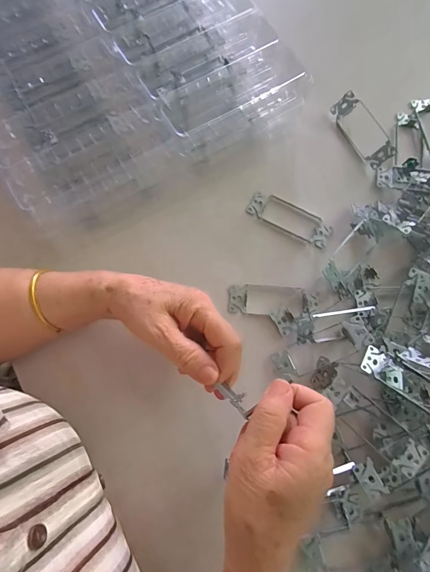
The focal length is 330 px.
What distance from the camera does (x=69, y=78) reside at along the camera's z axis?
38.8cm

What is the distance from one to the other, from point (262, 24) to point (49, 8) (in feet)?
0.869

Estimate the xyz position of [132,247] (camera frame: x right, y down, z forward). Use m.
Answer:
(-0.100, -0.047, 0.400)

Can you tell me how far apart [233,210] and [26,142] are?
244 mm

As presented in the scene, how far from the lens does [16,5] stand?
423 mm

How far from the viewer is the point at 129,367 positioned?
378 millimetres

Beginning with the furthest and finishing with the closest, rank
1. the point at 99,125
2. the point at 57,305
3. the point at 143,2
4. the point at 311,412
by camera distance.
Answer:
the point at 143,2 → the point at 99,125 → the point at 57,305 → the point at 311,412

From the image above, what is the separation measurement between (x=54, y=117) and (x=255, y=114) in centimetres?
22.5

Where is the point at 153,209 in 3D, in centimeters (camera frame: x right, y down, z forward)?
(-7.7, -9.5, 41.2)

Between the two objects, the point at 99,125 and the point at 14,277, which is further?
the point at 99,125

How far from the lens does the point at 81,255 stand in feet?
1.310

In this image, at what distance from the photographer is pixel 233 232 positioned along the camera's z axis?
16.20 inches

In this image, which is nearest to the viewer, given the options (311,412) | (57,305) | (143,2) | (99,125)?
(311,412)

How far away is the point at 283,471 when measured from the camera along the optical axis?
0.228 meters

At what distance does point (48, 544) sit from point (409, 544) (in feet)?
1.047

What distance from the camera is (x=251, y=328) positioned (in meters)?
0.382

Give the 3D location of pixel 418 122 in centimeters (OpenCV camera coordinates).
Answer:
(27.3, -21.9, 44.4)

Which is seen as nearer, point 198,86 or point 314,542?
point 314,542

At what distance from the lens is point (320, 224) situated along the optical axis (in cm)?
41.4

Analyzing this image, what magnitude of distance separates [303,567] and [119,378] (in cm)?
26.1

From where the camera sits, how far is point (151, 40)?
0.410 meters

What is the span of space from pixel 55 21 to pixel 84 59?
0.066m
